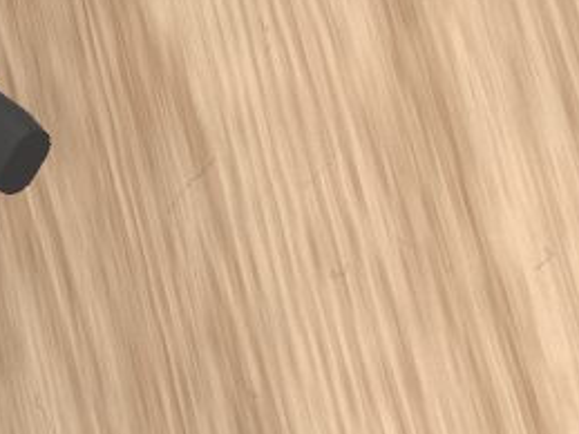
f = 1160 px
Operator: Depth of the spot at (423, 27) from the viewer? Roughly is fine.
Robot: 19 cm.
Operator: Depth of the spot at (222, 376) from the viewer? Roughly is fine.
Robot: 19 cm.
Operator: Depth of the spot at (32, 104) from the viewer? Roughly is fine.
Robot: 21 cm.
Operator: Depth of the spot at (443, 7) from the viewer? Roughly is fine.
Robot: 19 cm.
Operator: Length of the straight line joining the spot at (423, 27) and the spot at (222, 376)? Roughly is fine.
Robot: 7 cm.
